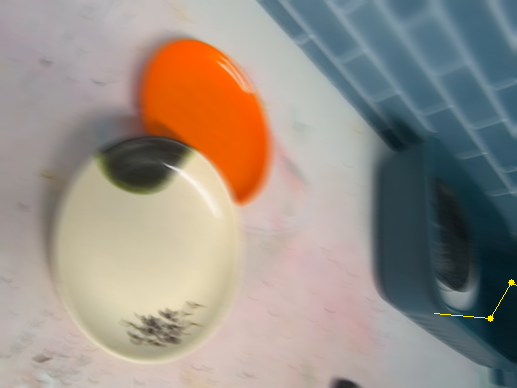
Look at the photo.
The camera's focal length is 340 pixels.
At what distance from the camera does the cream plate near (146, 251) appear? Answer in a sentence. The estimated depth of the cream plate near (146, 251) from the camera is 0.253 m.
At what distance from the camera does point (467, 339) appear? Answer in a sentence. The z-distance from the camera to point (467, 339) is 0.512 m.
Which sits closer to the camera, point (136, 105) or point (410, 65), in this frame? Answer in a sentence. Of the two, point (136, 105) and point (410, 65), the one nearest the camera is point (136, 105).
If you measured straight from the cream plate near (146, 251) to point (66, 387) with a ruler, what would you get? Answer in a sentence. The actual distance between the cream plate near (146, 251) and point (66, 387) is close to 0.100 m.
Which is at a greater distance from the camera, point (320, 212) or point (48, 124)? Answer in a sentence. Checking point (320, 212) against point (48, 124), the farther from the camera turns out to be point (320, 212).
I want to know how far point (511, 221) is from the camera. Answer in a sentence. The camera is separated from point (511, 221) by 0.843 m.
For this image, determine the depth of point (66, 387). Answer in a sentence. By my estimate, point (66, 387) is 0.191 m from the camera.
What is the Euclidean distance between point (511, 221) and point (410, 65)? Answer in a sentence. Point (511, 221) and point (410, 65) sit about 0.452 m from each other.
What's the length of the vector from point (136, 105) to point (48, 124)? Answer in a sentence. Going straight from point (136, 105) to point (48, 124) covers 0.081 m.
